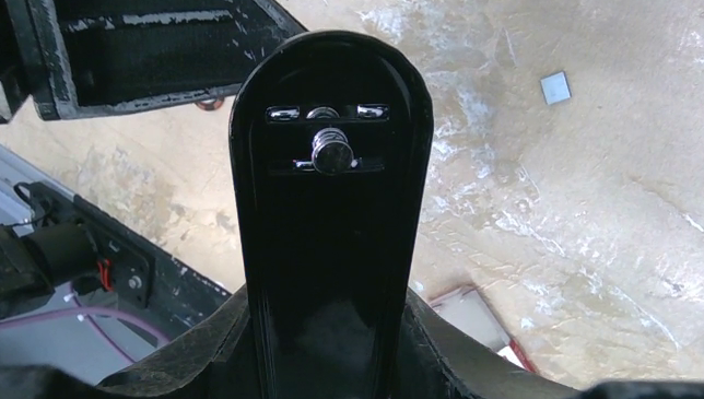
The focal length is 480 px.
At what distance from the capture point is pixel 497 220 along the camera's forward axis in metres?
0.306

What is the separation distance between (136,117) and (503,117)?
1.070ft

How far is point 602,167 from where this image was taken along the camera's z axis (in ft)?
0.889

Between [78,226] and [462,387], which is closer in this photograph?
[462,387]

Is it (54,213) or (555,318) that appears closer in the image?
(555,318)

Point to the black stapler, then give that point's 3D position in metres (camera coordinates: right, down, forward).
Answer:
(330, 213), at (-0.004, 0.003, 0.082)

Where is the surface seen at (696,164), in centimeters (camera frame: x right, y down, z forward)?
(17.7, -1.8, 25.0)

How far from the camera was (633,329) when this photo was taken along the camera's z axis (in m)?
0.286

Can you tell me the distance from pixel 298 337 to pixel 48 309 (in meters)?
0.659

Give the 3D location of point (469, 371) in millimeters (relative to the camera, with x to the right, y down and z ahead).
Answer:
(19, 28, 77)

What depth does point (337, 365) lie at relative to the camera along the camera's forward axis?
0.355 ft

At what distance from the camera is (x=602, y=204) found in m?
0.276

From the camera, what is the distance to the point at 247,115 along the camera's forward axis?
0.231ft

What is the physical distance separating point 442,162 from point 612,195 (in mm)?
100

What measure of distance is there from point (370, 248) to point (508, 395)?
3.6 centimetres

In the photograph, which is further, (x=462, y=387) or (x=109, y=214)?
(x=109, y=214)

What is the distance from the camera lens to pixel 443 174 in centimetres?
31.5

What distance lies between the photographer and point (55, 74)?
119 millimetres
